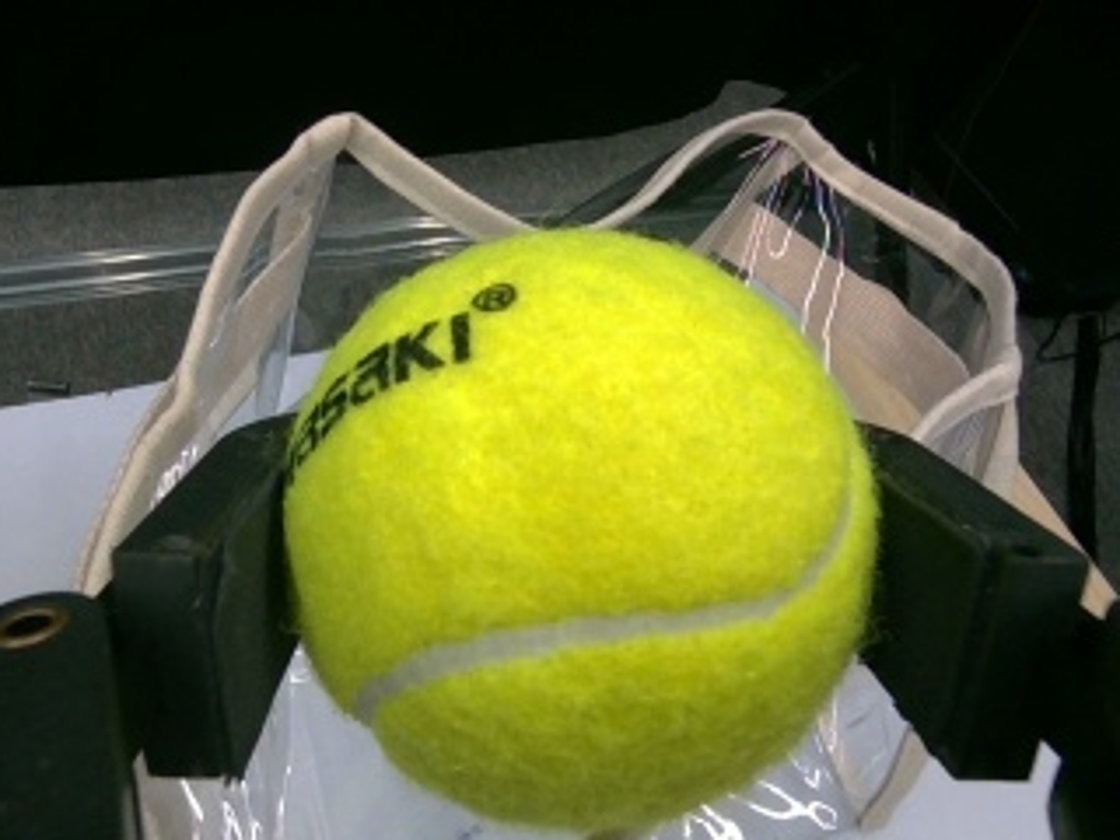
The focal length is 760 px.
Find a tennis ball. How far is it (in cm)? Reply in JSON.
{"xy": [582, 502], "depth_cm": 6.3}
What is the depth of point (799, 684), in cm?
6.8
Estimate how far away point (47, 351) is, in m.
1.15
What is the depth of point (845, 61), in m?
1.29
